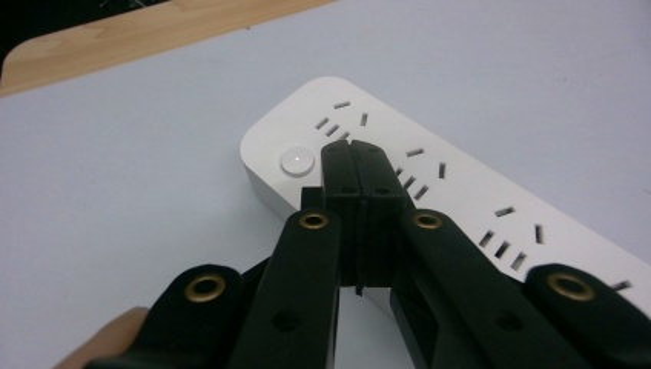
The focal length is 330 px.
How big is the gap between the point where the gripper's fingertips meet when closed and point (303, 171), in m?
0.038

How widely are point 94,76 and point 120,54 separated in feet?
0.184

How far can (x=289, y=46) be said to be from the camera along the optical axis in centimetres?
23.9

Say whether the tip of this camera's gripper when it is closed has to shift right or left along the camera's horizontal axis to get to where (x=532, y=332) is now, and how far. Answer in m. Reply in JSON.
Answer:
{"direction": "right", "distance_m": 0.021}

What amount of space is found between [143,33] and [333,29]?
0.178 meters

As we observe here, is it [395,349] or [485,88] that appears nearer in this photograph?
[395,349]

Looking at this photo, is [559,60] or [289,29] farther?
[289,29]

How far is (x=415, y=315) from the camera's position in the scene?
74 mm

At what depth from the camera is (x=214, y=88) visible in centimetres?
22.3

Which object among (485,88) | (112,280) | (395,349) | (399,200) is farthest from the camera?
(485,88)

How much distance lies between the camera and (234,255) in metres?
0.162

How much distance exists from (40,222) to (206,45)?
0.511 feet

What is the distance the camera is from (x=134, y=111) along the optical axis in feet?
0.713

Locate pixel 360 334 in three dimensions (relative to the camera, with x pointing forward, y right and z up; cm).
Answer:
(14.0, 1.4, -6.3)

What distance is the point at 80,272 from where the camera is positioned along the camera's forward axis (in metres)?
0.163

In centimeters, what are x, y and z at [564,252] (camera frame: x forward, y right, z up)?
(12.0, 8.6, -2.5)

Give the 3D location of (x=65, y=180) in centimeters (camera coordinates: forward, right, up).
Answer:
(19.2, -15.1, 0.2)

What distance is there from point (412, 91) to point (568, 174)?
9.7cm

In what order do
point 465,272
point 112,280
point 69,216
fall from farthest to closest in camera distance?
point 69,216
point 112,280
point 465,272

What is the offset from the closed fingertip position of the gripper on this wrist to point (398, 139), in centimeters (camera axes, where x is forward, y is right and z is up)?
(4.2, 2.4, 2.3)

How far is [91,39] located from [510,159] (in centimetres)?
35.3

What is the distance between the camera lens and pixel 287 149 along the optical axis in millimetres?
150

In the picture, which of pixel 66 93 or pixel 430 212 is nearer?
pixel 430 212

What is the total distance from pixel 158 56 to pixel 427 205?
223mm

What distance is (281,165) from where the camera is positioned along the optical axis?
146 millimetres

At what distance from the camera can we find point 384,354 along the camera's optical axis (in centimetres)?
13.6

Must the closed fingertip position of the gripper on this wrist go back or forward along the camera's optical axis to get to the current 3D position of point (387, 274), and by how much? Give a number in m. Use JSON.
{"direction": "back", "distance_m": 0.024}
